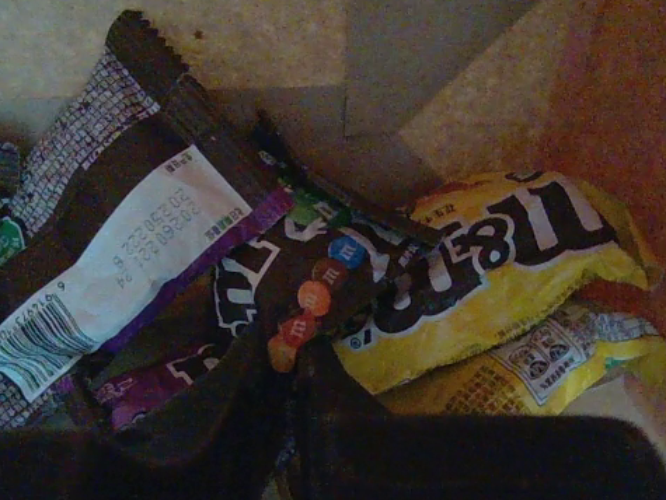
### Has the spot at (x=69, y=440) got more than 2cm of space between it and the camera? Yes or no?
Yes.

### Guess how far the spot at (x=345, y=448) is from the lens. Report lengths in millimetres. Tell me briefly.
The depth of the spot at (x=345, y=448) is 36mm.

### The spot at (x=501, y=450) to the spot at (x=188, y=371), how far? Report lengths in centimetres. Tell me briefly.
The spot at (x=501, y=450) and the spot at (x=188, y=371) are 11.9cm apart.

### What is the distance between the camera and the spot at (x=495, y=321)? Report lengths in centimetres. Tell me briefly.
In camera coordinates, the spot at (x=495, y=321) has a depth of 13.8cm.

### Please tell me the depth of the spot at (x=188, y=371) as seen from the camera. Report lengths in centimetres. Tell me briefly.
The spot at (x=188, y=371) has a depth from the camera of 14.0cm.

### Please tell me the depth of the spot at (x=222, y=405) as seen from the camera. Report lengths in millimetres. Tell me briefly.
The estimated depth of the spot at (x=222, y=405) from the camera is 85mm.

